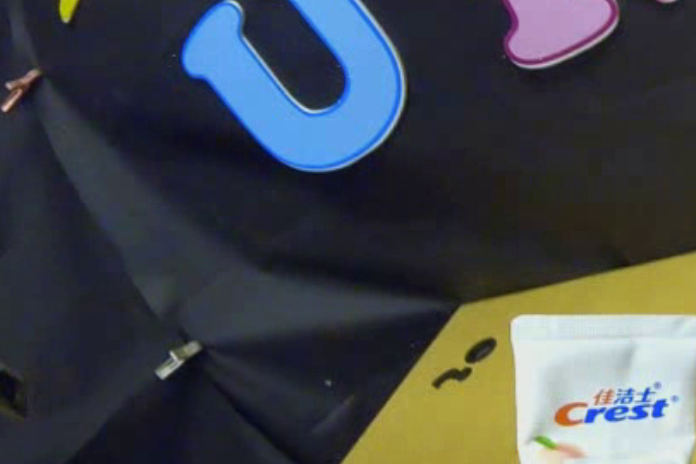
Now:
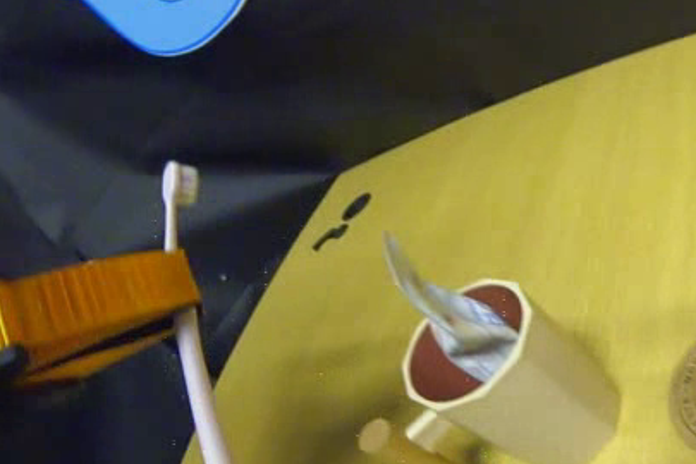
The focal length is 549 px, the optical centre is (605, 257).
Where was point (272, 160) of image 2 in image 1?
[394, 283]
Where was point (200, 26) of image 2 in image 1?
[341, 148]
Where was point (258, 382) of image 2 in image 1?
out of view
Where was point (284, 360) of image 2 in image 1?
out of view
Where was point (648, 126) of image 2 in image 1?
out of view
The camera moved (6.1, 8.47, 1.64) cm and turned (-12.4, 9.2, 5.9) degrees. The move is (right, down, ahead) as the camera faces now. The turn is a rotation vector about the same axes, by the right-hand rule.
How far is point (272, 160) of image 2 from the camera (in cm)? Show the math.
Match in image 1: (394, 283)
Lens distortion: too large to triangulate
Estimated depth ≈ 73.6 cm
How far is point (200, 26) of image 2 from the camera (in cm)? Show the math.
Match in image 1: (341, 148)
Lens distortion: too large to triangulate
Estimated depth ≈ 50.3 cm
